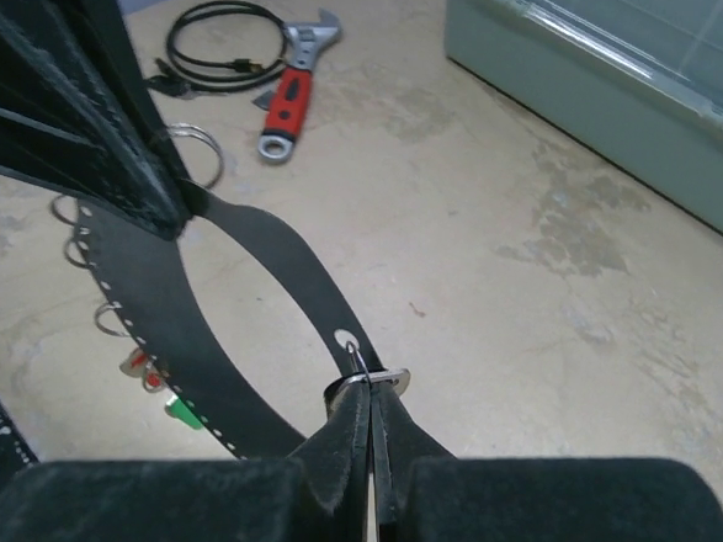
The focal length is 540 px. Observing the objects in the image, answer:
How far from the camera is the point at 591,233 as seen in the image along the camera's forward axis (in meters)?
0.484

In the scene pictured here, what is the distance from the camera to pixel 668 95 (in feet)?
1.421

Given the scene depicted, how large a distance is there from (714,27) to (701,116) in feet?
0.213

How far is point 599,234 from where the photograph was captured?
1.591ft

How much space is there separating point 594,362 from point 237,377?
0.297m

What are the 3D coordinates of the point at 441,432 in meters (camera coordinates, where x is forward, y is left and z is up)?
(0.370, -0.056, -0.113)

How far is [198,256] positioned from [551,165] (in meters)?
0.350

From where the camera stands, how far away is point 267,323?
416mm

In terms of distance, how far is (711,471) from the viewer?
361 mm

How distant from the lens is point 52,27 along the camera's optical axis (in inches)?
5.43

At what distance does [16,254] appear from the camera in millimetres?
444

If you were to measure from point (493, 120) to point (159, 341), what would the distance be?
1.505ft

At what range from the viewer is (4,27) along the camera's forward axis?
0.129 meters

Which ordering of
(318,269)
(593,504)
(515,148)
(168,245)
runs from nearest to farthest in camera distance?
1. (593,504)
2. (318,269)
3. (168,245)
4. (515,148)

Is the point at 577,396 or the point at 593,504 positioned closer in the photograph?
the point at 593,504

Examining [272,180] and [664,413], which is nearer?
[664,413]

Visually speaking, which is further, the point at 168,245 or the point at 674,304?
the point at 674,304

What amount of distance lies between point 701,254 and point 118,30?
50.0 cm

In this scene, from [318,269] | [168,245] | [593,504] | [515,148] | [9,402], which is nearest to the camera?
[593,504]

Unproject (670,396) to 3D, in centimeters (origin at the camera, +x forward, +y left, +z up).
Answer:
(39.4, -23.5, -9.5)

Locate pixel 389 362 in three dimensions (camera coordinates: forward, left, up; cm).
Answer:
(40.1, -2.2, -6.9)

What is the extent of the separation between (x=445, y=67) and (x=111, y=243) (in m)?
0.514

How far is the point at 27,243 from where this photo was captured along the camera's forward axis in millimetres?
451
